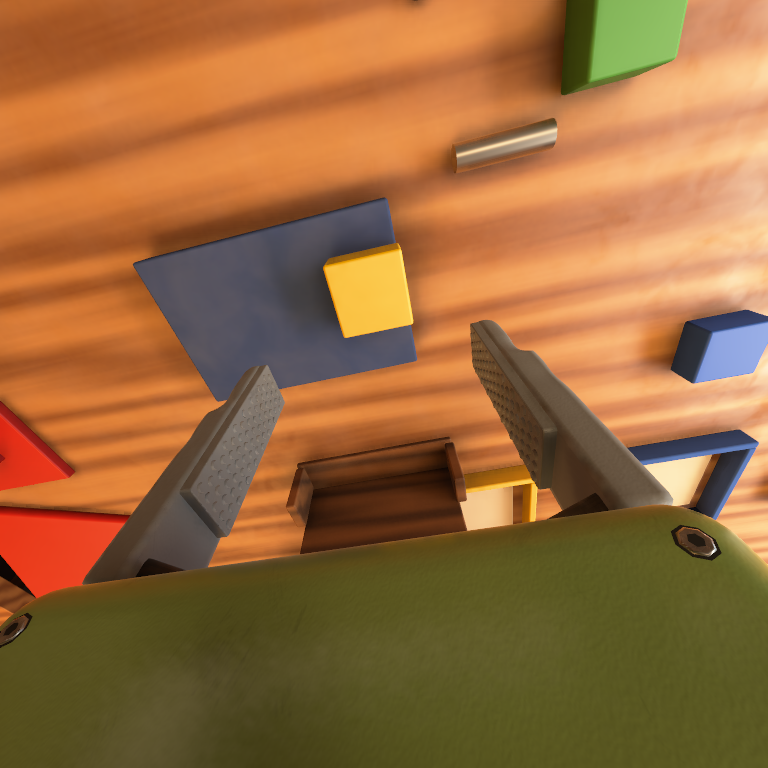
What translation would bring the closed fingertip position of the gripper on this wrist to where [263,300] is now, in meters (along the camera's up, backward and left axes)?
(0.052, -0.086, 0.082)

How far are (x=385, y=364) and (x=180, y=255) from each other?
16.3cm

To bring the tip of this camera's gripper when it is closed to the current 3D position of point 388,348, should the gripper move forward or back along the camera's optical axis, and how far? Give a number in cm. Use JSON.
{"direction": "forward", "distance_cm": 10.8}

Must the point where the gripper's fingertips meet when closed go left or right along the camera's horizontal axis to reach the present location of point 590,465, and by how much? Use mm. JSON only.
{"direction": "right", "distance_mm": 47}

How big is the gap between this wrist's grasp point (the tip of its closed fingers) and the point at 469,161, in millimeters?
150

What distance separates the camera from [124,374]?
0.939 feet

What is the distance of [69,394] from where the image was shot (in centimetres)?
29.6

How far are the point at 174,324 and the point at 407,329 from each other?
0.177 m

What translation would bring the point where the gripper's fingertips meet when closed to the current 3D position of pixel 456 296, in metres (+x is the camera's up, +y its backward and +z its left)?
(0.061, -0.110, -0.065)

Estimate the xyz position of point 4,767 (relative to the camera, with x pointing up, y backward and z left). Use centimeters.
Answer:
(-4.1, -3.4, 4.1)

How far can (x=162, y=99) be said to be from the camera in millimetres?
188

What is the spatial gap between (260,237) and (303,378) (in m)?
0.110

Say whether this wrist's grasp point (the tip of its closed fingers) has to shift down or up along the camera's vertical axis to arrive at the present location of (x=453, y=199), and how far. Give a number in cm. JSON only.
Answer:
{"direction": "up", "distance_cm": 11.9}

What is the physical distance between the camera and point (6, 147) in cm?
19.9

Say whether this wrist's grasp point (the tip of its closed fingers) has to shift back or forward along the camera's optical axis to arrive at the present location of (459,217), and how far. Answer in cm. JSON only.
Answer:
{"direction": "forward", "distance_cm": 7.9}

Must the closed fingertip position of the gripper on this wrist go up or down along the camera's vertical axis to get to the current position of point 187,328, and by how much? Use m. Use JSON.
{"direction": "up", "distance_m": 0.033}

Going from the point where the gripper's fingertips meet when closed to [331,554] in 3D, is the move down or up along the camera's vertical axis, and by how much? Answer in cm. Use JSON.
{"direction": "down", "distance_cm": 3.5}

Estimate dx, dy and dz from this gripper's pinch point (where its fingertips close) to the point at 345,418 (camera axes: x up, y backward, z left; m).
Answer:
(-0.044, -0.173, 0.033)

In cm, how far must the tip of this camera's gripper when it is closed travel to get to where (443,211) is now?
14.4

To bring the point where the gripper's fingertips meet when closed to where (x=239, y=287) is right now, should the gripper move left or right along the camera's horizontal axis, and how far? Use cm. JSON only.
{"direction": "left", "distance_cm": 9.8}
